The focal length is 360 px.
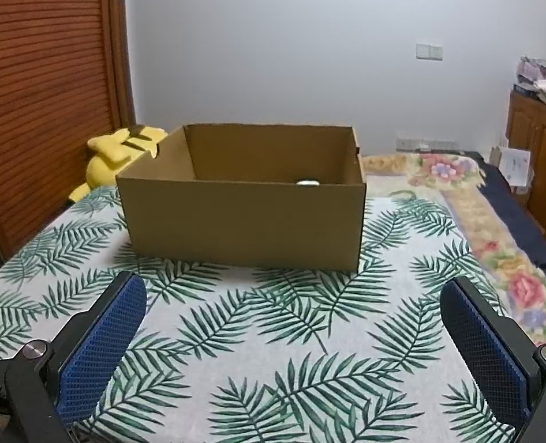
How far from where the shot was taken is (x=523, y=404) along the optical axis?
0.192ft

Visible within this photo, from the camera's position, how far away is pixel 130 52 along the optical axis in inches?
83.48

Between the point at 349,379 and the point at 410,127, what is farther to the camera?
the point at 410,127

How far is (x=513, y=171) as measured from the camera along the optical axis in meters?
1.720

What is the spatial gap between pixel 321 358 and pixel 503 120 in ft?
7.509

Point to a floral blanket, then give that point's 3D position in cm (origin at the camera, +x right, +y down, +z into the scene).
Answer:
(499, 252), at (61.7, 10.5, 83.6)

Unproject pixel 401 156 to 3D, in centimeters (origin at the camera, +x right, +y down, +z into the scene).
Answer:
(53.3, -26.3, 139.3)

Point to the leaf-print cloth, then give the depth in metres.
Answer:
[291,344], 0.344 metres

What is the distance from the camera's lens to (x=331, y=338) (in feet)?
1.143

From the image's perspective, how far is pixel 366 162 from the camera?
4.570 feet

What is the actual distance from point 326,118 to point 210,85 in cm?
78.1

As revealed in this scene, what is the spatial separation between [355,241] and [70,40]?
44.29 inches

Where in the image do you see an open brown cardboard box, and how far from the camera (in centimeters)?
(245,223), 41.7 centimeters

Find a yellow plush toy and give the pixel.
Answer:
(118, 151)

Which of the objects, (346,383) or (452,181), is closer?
(346,383)

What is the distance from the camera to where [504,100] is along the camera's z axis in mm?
1848

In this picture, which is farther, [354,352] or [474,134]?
[474,134]

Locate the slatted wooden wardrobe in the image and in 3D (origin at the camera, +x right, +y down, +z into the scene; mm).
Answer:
(14, 50), at (-739, -441, 717)

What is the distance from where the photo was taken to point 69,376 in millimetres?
69

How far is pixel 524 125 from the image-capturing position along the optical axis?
1673mm

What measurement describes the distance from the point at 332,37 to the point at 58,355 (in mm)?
2158

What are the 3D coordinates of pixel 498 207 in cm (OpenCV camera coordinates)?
(77.3, -2.5, 104.8)
